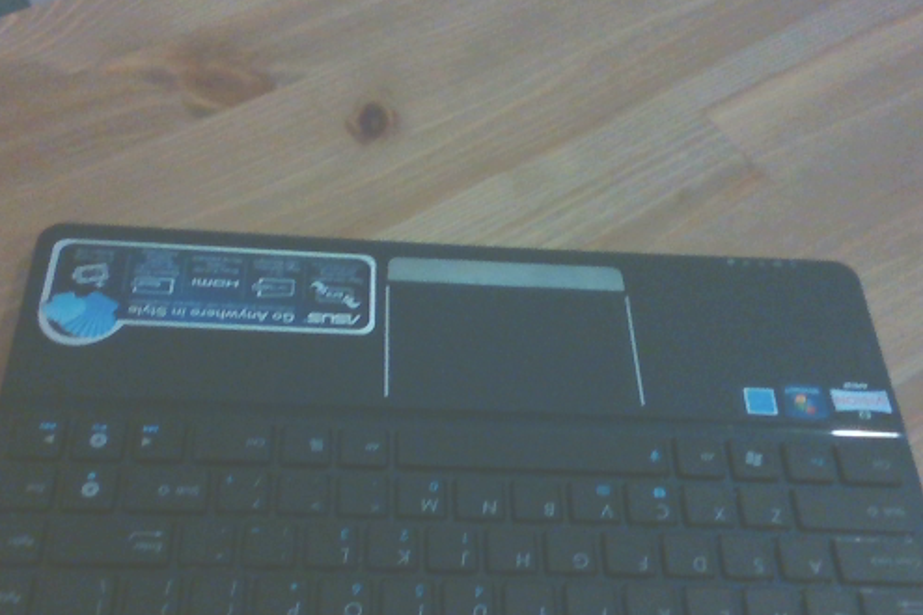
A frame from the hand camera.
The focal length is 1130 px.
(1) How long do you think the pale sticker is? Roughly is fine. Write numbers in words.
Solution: One hundred seven millimetres.
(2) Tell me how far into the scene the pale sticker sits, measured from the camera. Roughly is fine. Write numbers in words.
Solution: Three hundred sixty-nine millimetres.
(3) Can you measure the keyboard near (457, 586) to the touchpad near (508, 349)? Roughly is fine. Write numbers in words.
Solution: Eighty-five millimetres.
